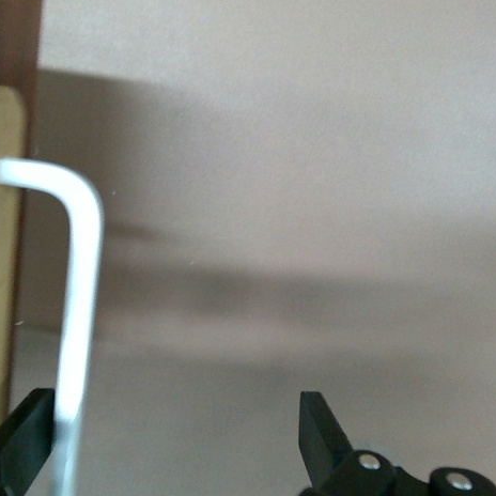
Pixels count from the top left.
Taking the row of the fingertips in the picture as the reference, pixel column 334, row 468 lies below it.
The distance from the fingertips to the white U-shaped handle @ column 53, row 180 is 9.6 cm.
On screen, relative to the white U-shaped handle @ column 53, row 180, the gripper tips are lower.
